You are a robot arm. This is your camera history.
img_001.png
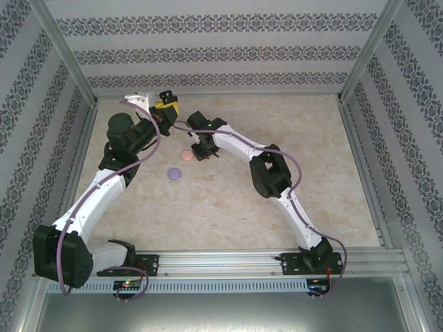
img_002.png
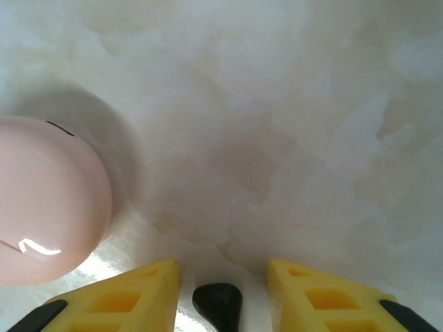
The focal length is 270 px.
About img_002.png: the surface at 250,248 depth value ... 0.092 m
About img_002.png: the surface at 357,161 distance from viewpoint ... 0.088 m
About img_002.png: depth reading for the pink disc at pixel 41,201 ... 0.072 m
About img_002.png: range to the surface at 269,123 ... 0.087 m
